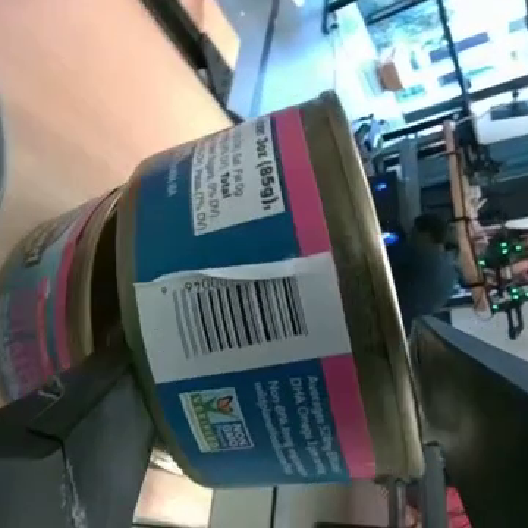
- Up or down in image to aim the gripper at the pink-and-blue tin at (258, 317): up
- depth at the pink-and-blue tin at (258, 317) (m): 0.079
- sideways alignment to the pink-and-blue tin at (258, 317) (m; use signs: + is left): +0.010
